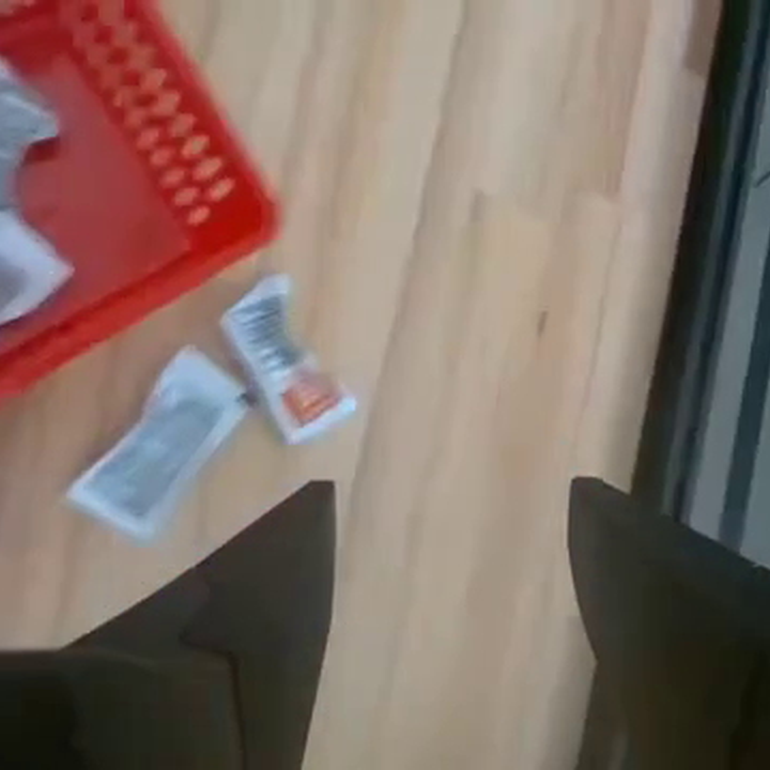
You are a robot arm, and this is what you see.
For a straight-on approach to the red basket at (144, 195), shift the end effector 9.5 cm to the left and 3.5 cm up.
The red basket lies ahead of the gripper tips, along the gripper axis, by 14.6 cm.
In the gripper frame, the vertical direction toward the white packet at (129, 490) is down.
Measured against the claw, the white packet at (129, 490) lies left.
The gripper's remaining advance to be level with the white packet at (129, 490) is 10.9 cm.
